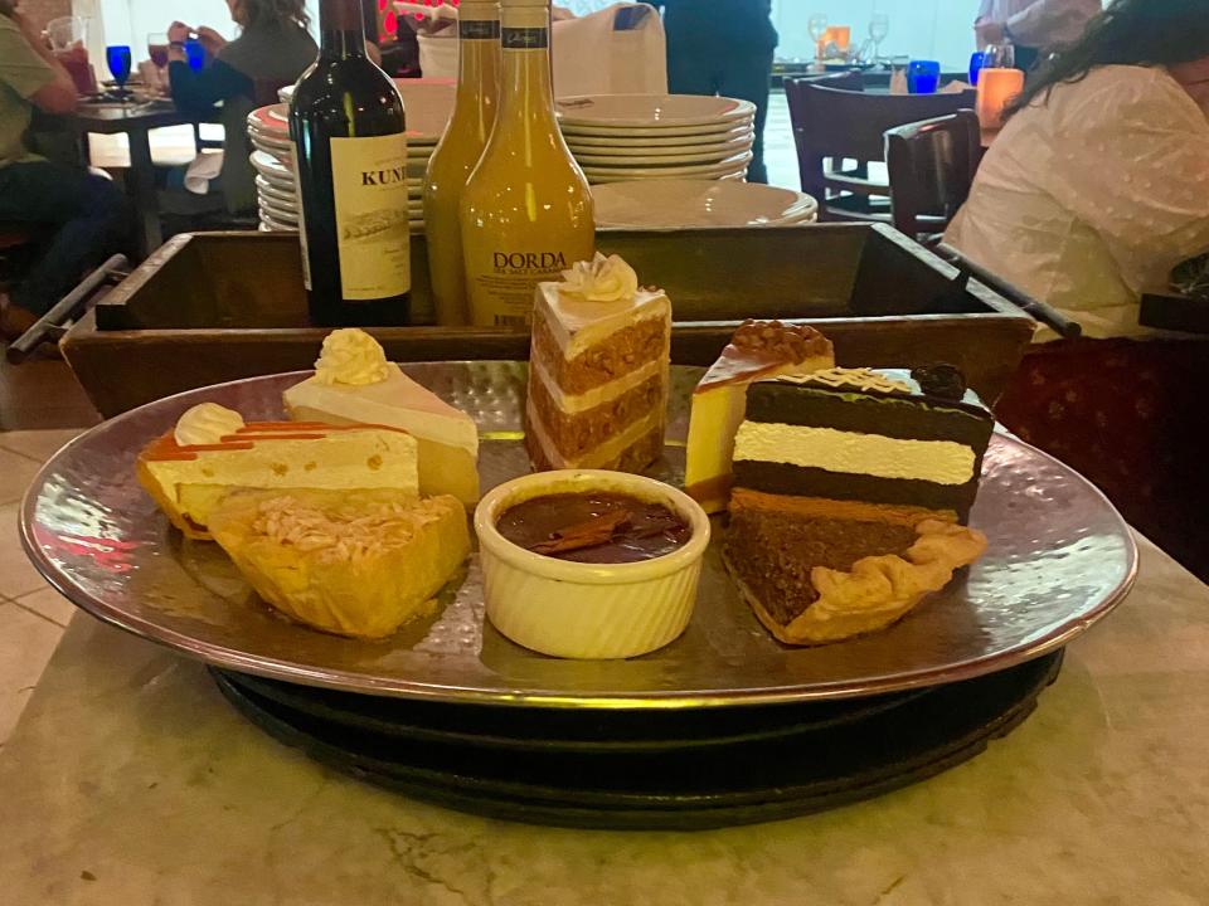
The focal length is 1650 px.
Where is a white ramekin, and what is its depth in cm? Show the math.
Pixel: (588, 588)
Edge pixels: (482, 565), (694, 585)
Size in pixels = √((694 − 482)² + (585 − 565)²) = 213 px
Physical size ≈ 8.8 cm
Depth = focal length × physical size / size in pixels = 1650 × 8.8 / 213 = 68.2 cm
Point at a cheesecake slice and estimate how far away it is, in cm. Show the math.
Pixel: (270, 463)
Edge pixels: (139, 476), (416, 451)
Size in pixels = √((416 − 139)² + (476 − 451)²) = 278 px
Physical size ≈ 12.7 cm
Depth = focal length × physical size / size in pixels = 1650 × 12.7 / 278 = 75.4 cm
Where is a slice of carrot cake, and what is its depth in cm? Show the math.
Pixel: (598, 370)
Edge pixels: (591, 466), (606, 259)
Size in pixels = √((606 − 591)² + (466 − 259)²) = 208 px
Physical size ≈ 10.7 cm
Depth = focal length × physical size / size in pixels = 1650 × 10.7 / 208 = 84.9 cm
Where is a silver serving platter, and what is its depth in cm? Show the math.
Pixel: (475, 665)
Edge pixels: (29, 551), (1110, 604)
Size in pixels = √((1110 − 29)² + (604 − 551)²) = 1082 px
Physical size ≈ 46.6 cm
Depth = focal length × physical size / size in pixels = 1650 × 46.6 / 1082 = 71.1 cm
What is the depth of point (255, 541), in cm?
68.7
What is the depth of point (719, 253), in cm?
106.3
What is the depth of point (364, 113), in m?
0.88
